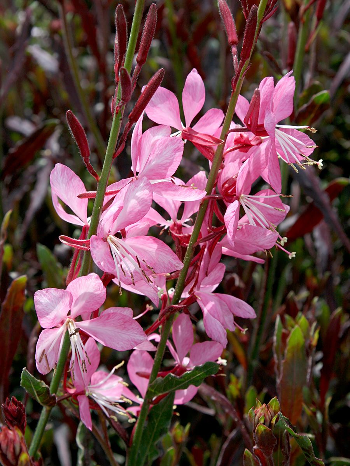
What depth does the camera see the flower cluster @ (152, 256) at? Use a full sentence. Seen from the camera, the flower cluster @ (152, 256) lies at a depth of 19.3 centimetres.
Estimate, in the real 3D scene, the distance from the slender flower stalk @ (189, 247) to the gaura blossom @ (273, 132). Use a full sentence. From the slender flower stalk @ (189, 247) to the gaura blossom @ (273, 132) it is 3.6 centimetres.
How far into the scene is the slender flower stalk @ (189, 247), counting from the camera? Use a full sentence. Seen from the camera, the slender flower stalk @ (189, 247) lies at a depth of 19.6 centimetres.
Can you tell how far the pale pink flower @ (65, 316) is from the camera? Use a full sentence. The pale pink flower @ (65, 316) appears at a camera distance of 19.1 centimetres.
